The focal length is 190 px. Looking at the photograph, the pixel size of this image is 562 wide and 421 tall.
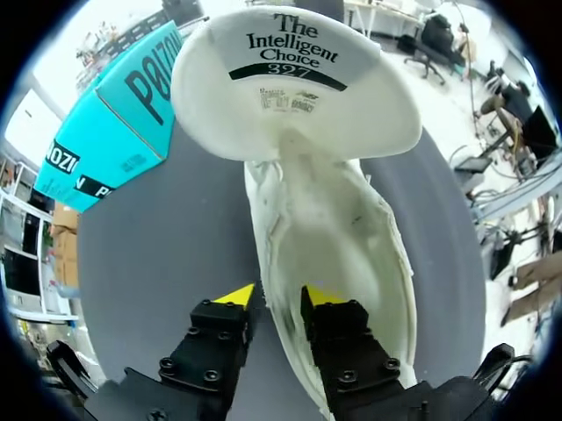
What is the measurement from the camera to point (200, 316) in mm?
78

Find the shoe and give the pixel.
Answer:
[343,229]

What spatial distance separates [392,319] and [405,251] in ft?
0.23

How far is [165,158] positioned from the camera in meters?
0.22

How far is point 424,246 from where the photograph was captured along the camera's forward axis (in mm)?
157

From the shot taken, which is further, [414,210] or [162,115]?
[162,115]

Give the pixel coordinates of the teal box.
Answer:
(115, 115)

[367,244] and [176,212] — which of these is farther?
[176,212]

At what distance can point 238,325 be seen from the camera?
0.08 meters

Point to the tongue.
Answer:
[299, 89]

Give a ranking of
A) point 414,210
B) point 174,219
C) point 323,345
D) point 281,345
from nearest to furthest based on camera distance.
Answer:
point 323,345 < point 281,345 < point 414,210 < point 174,219

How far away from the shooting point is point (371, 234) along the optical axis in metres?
0.15

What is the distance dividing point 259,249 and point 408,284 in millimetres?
145

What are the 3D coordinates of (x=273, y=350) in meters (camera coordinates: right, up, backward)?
(-0.009, -0.129, -0.144)

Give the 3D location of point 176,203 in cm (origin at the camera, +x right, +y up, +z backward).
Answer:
(-12.8, 1.5, -19.9)

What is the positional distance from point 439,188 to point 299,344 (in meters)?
0.24

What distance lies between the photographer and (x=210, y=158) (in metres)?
0.21

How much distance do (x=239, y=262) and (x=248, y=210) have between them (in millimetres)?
53

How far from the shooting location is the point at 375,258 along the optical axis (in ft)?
0.48

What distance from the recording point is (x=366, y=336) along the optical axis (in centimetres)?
6.8
